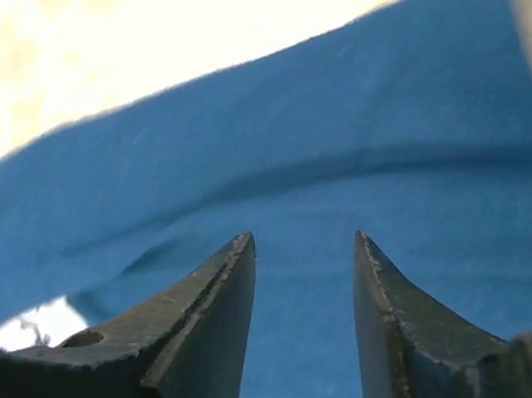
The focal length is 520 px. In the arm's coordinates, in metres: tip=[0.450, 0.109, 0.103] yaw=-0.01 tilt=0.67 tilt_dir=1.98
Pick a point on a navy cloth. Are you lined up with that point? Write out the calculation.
Navy cloth: pixel (398, 128)
Spot straight below the gripper: (372, 173)
Gap right in the image ~ 0.011 m
Gap up in the image ~ 0.021 m
Image right, in the arm's axes = (cos(yaw), sin(yaw)) = (cos(-0.01), sin(-0.01)) = (1.000, -0.010)
Image up, in the arm's axes = (-sin(yaw), cos(yaw)) = (0.010, 1.000)
Move = gap right * image right + gap up * image up = 0.011 * (1.000, -0.010) + 0.021 * (0.010, 1.000) = (0.011, 0.021) m
Target = tip + move = (0.450, 0.109) + (0.011, 0.021) = (0.461, 0.130) m
Length of the move = sqrt(0.011**2 + 0.021**2) = 0.024 m
Lined up (within 0.02 m)? 0.024 >= 0.02, so no
